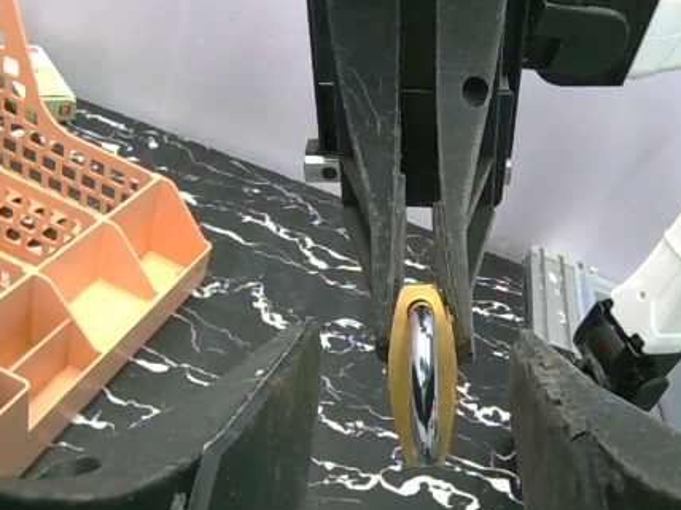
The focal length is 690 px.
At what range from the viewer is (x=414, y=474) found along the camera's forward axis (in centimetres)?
57.6

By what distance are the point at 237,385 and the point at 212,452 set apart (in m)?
0.026

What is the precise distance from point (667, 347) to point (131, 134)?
63.1cm

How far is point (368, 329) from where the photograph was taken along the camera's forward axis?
0.695 m

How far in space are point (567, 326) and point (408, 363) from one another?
67.2 cm

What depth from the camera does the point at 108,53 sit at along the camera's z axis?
861 millimetres

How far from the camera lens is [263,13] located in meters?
0.794

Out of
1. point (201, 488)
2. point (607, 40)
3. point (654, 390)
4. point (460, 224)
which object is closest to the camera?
point (201, 488)

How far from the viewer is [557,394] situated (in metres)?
0.100

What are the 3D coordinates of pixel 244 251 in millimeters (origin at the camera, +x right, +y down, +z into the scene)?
(-98, -3, 735)

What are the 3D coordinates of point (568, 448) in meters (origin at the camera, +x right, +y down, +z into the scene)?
(0.029, 0.025, 0.086)

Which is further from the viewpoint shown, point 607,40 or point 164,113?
point 164,113

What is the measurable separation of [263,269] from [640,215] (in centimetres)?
48.2

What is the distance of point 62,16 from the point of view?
0.849 m

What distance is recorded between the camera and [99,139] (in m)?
0.812

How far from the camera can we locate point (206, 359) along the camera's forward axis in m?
0.609

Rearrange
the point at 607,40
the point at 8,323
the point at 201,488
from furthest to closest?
the point at 8,323, the point at 607,40, the point at 201,488

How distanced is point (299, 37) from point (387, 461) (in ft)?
1.594

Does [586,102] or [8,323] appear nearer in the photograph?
[8,323]

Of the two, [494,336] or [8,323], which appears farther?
[494,336]

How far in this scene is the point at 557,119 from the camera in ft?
2.608

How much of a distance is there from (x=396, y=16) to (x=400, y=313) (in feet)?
0.289

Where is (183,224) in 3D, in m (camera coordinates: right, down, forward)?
(-0.142, -0.028, 0.656)
